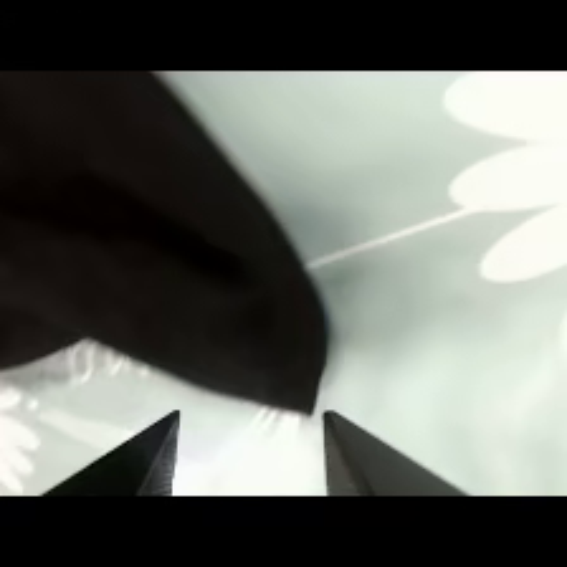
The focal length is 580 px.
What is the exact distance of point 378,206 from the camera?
6.53 inches

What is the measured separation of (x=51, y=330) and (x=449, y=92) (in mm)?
165

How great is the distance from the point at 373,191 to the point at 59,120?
102 mm

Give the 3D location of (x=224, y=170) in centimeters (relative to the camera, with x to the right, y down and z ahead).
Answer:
(-0.7, -4.4, 17.7)

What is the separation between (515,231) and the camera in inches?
6.04

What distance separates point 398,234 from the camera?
167 millimetres

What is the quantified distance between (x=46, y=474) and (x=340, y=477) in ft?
0.584

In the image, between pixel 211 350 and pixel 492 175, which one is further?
pixel 211 350

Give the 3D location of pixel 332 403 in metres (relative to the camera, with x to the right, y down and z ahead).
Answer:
(0.030, 0.031, 0.202)

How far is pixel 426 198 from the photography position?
0.159 metres

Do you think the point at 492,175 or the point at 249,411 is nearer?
the point at 492,175

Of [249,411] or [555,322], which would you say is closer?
[555,322]

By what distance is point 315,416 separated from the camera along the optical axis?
0.208 meters

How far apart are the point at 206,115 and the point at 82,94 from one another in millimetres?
39

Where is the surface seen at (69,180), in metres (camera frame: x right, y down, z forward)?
(-0.060, -0.046, 0.197)

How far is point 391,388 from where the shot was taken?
0.190 metres

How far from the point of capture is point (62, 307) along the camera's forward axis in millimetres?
223

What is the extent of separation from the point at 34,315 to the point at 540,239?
179 millimetres

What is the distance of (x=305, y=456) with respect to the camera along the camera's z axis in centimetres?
21.8

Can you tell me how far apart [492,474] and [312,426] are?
61 millimetres

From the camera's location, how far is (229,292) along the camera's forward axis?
19.6 cm
